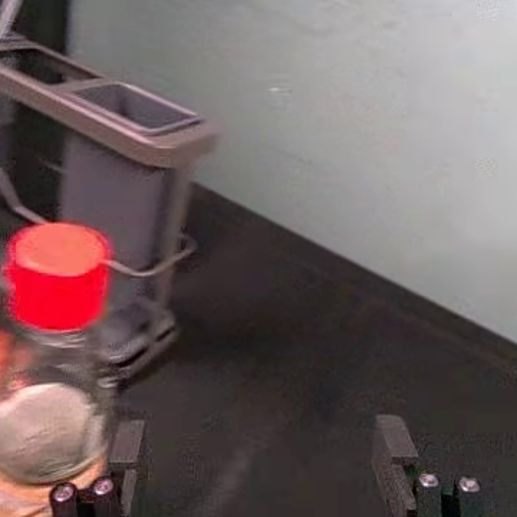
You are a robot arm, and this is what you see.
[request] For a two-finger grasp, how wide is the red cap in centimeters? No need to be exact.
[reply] 3
